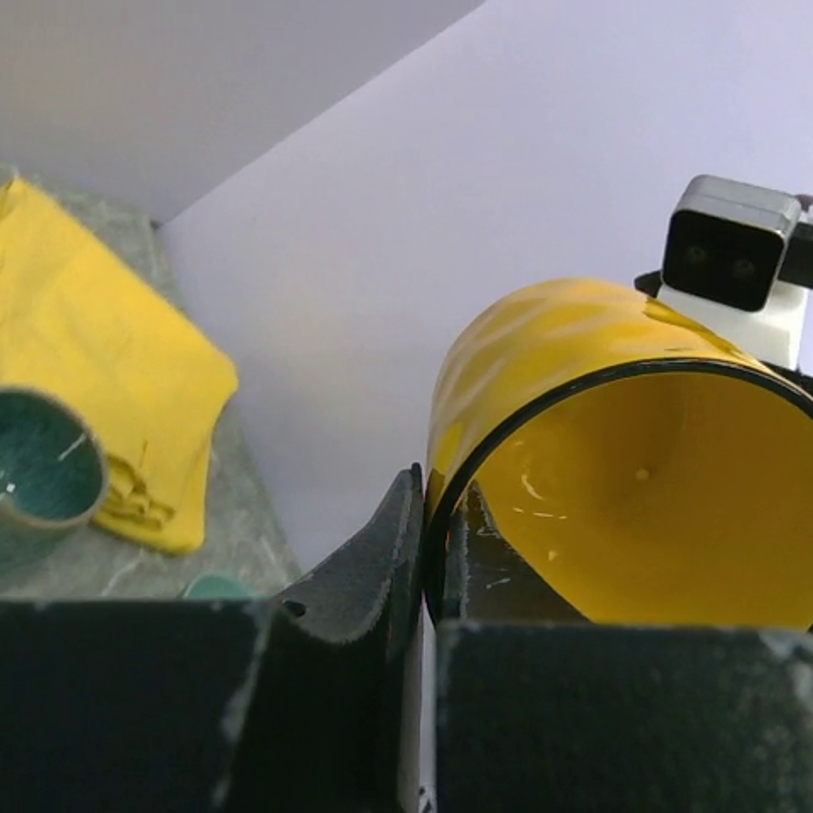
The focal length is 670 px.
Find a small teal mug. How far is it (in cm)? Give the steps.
Pixel: (21, 475)
Edge pixels: (20, 387), (20, 568)
Apparent size = 568 − 387 = 181 px
Real size ≈ 10.6 cm
Distance from the camera = focal length × real size / apparent size = 670 × 10.6 / 181 = 39.2 cm
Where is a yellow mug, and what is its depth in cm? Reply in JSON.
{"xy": [674, 486], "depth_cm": 18.3}
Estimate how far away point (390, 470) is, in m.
0.708
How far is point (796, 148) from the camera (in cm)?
61.3
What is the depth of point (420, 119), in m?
0.704
